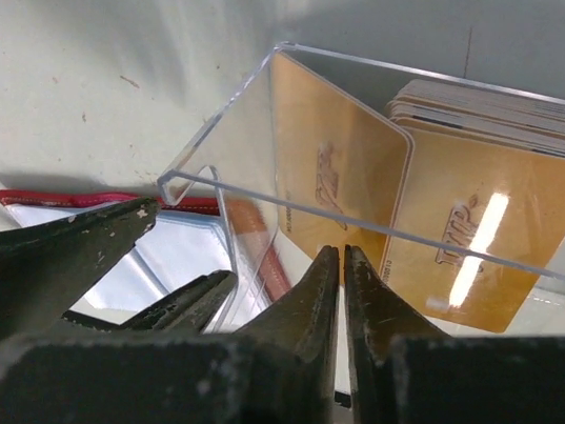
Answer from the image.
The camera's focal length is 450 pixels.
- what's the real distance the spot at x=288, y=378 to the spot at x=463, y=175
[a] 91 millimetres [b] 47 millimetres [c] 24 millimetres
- [a] 91 millimetres
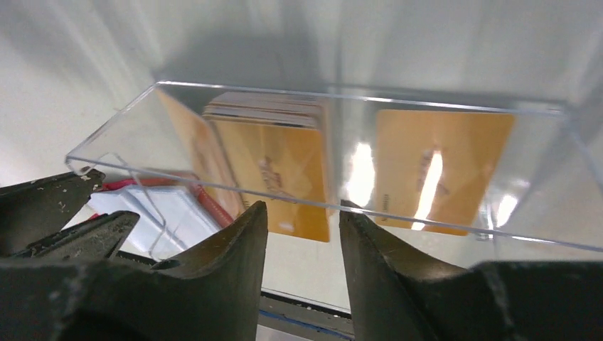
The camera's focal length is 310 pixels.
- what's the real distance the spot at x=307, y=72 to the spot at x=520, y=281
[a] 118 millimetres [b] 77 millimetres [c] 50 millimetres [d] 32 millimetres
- [a] 118 millimetres
